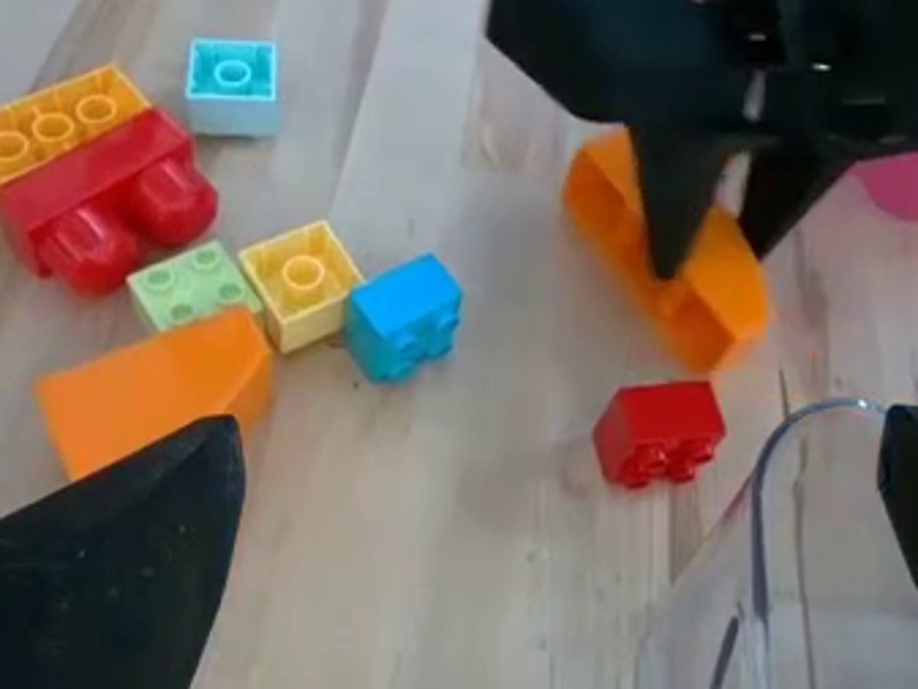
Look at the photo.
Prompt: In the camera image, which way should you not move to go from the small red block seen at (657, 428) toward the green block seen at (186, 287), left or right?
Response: Right.

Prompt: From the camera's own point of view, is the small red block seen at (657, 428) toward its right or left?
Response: Right.

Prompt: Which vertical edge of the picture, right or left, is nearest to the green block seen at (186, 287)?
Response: Left.

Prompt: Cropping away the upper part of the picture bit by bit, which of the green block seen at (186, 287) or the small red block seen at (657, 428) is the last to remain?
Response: The small red block.

